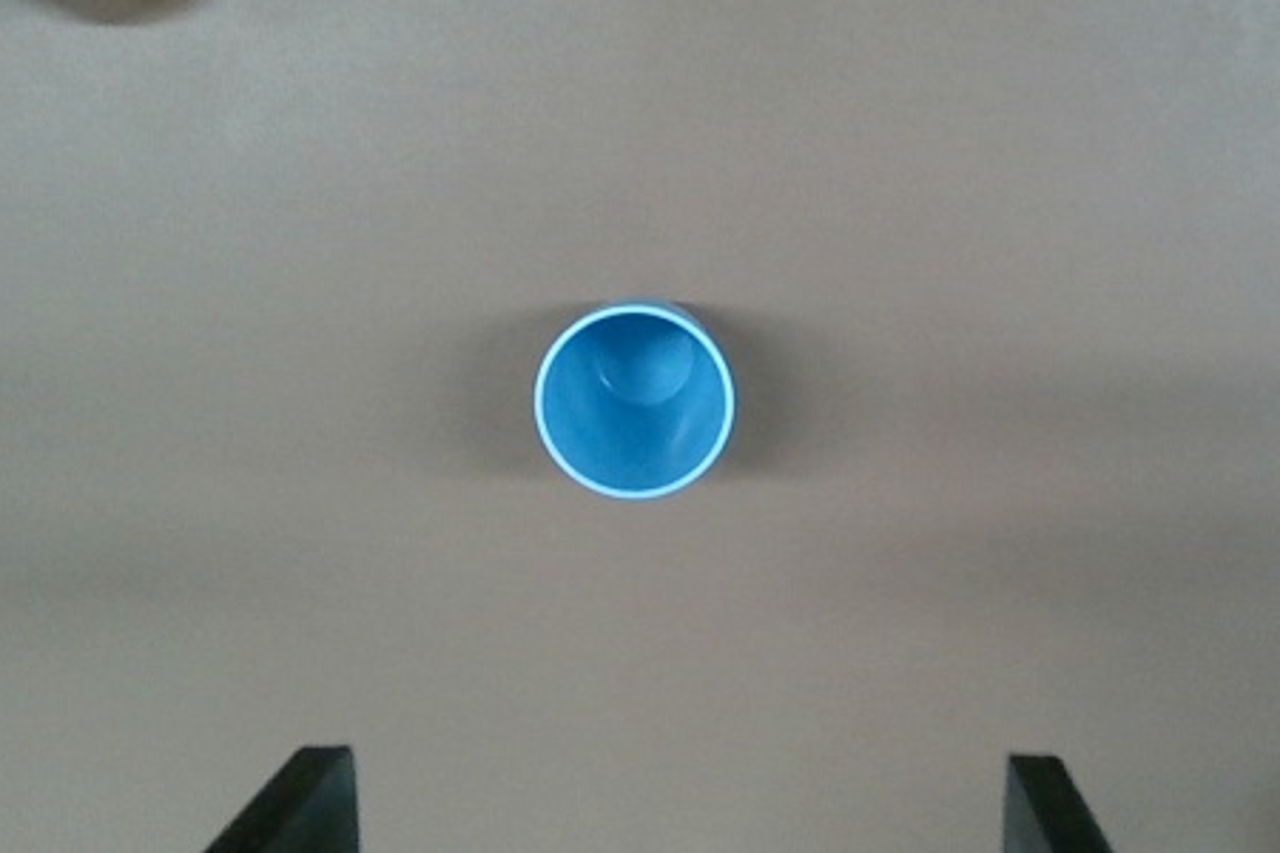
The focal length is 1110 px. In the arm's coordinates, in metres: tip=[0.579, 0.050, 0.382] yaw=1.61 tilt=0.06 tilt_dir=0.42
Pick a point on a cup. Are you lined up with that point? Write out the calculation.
Cup: at (632, 388)
Going straight down, the gripper lands at: (715, 389)
Offset right in the image ≈ -0.041 m
Offset up in the image ≈ -0.008 m
Image right, in the arm's axes = (cos(yaw), sin(yaw)) = (cos(1.61), sin(1.61)) = (-0.039, 0.999)
Image up, in the arm's axes = (-sin(yaw), cos(yaw)) = (-0.999, -0.039)
Move = offset right · image right + offset up · image up = -0.041 · (-0.039, 0.999) + (-0.008) · (-0.999, -0.039) = (0.010, -0.041) m
New position = tip + move = (0.579, 0.050) + (0.010, -0.041) = (0.589, 0.009) m
Distance to move = √(0.010² + (-0.041)²) = 0.042 m
Lined up (within 0.02 m)? 0.042 ≥ 0.02, so no
